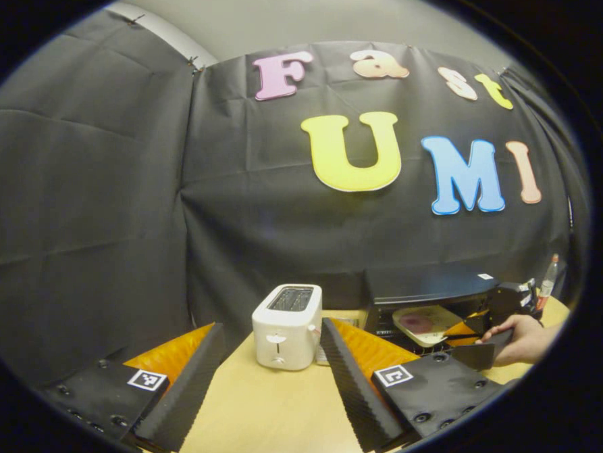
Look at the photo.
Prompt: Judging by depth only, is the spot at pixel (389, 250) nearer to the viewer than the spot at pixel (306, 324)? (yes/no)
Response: no

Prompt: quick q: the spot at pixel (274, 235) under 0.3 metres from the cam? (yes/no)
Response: no

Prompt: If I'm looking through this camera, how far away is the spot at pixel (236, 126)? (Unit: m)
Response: 0.797 metres

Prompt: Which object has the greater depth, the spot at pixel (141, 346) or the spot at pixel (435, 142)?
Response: the spot at pixel (435, 142)

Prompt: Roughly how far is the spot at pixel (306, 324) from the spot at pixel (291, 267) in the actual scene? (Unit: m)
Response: 0.365 metres

